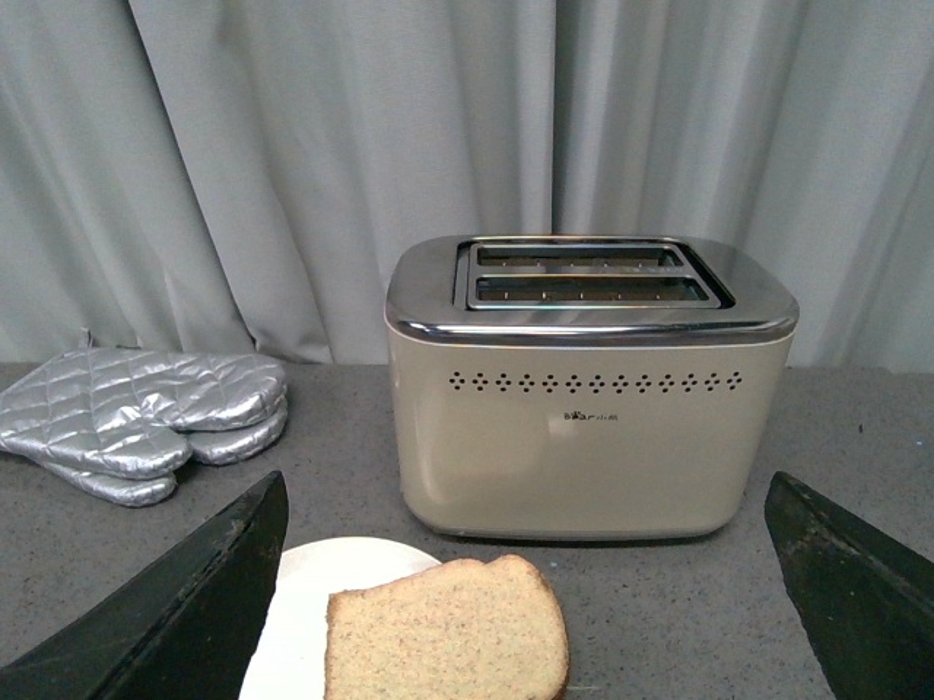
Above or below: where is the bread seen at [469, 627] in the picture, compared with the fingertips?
Below
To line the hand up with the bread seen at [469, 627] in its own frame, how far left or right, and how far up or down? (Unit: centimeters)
Left 0.8 cm, down 23.2 cm
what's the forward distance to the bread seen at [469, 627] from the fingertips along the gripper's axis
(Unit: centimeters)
Roughly 13.4 cm
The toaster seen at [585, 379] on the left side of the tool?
No
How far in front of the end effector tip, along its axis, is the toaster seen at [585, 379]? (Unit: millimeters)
Roughly 207 mm
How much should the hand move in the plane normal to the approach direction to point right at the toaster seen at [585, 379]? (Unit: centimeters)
Right 5.9 cm, down 10.9 cm
